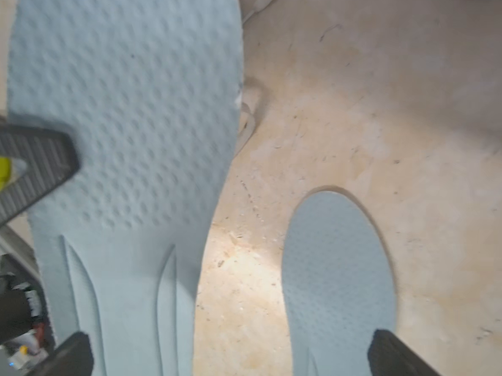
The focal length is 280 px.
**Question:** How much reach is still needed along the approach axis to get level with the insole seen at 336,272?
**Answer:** I'd say 103 mm.

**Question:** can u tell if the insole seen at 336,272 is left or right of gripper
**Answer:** I'd say right.

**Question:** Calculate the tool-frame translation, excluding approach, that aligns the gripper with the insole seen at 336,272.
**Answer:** Move 79 mm to the right and 75 mm down.

